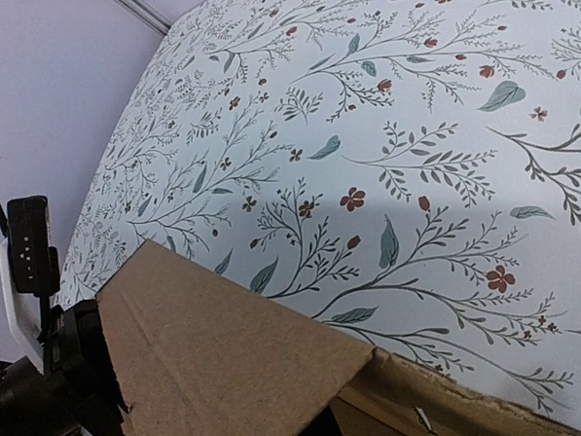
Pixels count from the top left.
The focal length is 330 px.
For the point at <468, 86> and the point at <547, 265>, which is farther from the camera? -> point at <468, 86>
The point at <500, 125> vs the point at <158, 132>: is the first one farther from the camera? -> no
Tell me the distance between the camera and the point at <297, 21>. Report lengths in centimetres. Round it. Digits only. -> 33
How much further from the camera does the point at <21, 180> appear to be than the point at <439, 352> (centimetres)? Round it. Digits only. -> 34
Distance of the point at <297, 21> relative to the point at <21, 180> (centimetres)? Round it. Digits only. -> 57
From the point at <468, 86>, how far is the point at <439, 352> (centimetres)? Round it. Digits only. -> 17
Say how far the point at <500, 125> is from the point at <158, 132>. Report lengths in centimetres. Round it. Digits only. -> 42
